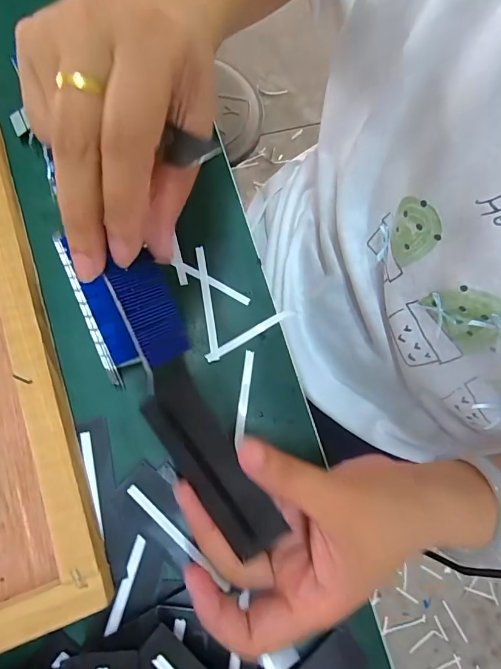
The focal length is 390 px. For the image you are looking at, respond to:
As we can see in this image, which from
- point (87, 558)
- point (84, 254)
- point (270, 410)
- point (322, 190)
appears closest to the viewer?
point (84, 254)

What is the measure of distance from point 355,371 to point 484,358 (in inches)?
4.58

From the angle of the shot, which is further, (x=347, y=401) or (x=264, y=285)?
(x=347, y=401)

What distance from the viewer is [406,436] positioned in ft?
1.143

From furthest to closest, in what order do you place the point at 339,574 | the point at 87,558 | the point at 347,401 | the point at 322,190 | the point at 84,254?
the point at 347,401 > the point at 322,190 > the point at 87,558 > the point at 339,574 > the point at 84,254

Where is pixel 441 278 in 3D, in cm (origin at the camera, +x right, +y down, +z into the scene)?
(11.7, -3.4, 24.1)

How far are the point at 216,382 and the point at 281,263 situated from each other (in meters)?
0.161

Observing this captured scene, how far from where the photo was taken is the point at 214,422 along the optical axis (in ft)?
0.792

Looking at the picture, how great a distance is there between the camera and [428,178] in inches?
8.59

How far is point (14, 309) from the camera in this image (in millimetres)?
228

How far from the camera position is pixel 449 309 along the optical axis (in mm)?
247

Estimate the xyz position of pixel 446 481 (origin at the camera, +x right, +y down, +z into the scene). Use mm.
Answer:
(105, 79, 211)

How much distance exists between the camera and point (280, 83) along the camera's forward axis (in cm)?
125.9

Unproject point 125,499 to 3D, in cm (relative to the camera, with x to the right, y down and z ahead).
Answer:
(-7.3, 9.6, 23.0)

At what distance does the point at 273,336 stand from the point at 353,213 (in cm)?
11.0

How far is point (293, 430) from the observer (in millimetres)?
253

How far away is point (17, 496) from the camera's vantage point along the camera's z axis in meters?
0.222

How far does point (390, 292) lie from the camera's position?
0.282m

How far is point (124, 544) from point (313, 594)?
0.371ft

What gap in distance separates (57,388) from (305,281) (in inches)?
8.98

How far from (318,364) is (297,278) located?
0.083 meters

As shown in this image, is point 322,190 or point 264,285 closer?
point 264,285

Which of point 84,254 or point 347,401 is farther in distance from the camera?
point 347,401
